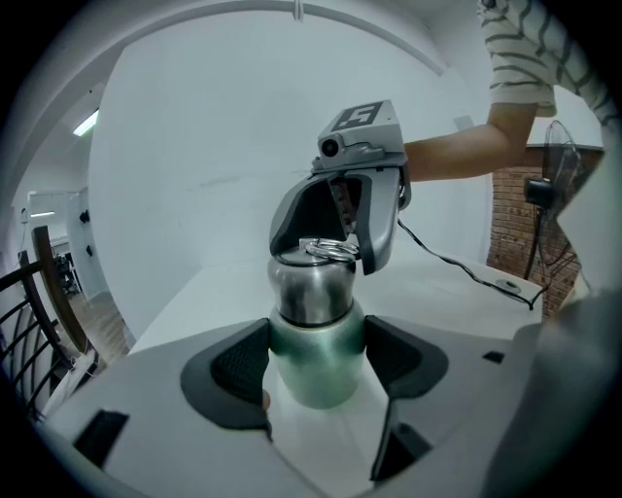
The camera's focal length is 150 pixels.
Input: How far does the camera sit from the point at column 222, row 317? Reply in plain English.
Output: Roughly 0.233 m from the viewpoint.
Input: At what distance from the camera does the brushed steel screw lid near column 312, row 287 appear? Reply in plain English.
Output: I'd estimate 0.064 m.
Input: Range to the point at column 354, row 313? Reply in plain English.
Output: It's about 0.074 m away.
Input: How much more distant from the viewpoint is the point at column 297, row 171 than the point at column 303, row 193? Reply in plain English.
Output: My estimate is 0.331 m.
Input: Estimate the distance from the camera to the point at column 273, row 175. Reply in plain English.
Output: Its depth is about 0.454 m.
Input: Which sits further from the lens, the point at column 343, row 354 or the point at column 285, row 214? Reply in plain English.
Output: The point at column 285, row 214 is the farther one.
